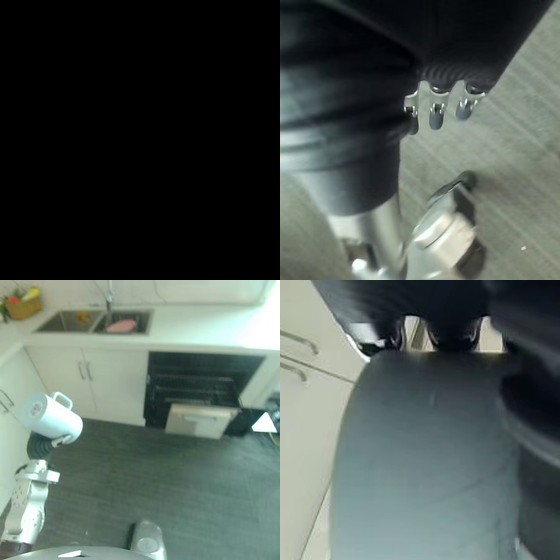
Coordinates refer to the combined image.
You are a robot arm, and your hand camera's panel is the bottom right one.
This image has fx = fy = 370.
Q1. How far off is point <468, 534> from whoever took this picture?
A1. about 0.083m

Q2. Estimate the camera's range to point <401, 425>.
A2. about 0.094m

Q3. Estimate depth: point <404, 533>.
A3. about 0.088m

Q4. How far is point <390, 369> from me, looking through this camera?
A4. about 0.105m

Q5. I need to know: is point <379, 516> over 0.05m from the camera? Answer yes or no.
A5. yes

